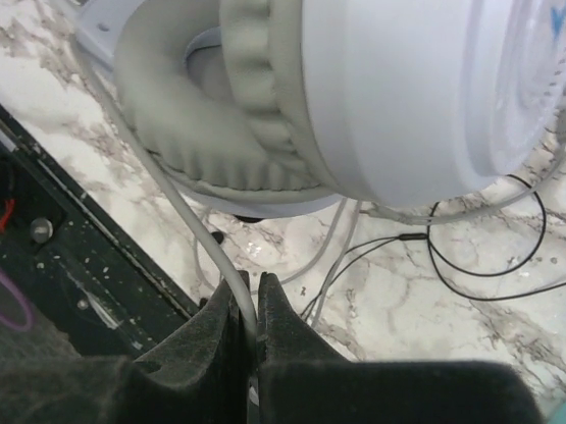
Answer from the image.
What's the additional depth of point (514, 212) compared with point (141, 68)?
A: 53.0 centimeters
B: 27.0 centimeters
B
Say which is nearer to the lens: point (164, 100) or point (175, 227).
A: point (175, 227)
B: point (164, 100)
B
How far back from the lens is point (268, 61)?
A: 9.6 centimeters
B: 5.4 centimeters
A
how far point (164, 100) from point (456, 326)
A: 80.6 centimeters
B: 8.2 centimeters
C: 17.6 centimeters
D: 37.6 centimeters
D
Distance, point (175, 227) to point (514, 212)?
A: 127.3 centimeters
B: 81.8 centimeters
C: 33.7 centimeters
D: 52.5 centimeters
C
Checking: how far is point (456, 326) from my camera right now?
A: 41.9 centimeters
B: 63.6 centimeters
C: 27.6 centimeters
A
